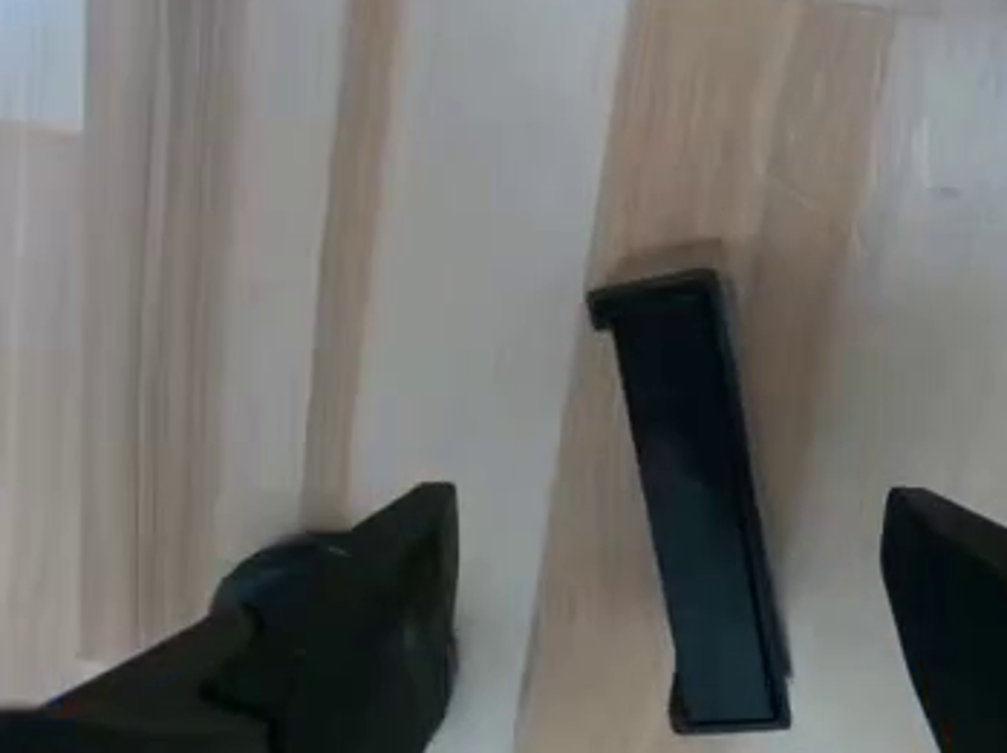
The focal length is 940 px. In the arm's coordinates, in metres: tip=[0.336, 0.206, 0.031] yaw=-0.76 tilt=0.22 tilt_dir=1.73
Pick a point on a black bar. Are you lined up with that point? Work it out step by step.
Black bar: pixel (691, 503)
Spot straight below the gripper: (678, 505)
Error right in the picture ~ 0.001 m
Error up in the picture ~ 0.001 m
Picture right, in the arm's axes = (cos(yaw), sin(yaw)) = (cos(-0.76), sin(-0.76)) = (0.725, -0.689)
Picture up, in the arm's axes = (-sin(yaw), cos(yaw)) = (0.689, 0.725)
Move = error right * picture right + error up * picture up = 0.001 * (0.725, -0.689) + 0.001 * (0.689, 0.725) = (0.001, 0.000) m
Target = tip + move = (0.336, 0.206) + (0.001, 0.000) = (0.337, 0.206) m
Distance to move = sqrt(0.001**2 + 0.000**2) = 0.001 m
Lined up (within 0.02 m)? 0.001 < 0.02, so yes
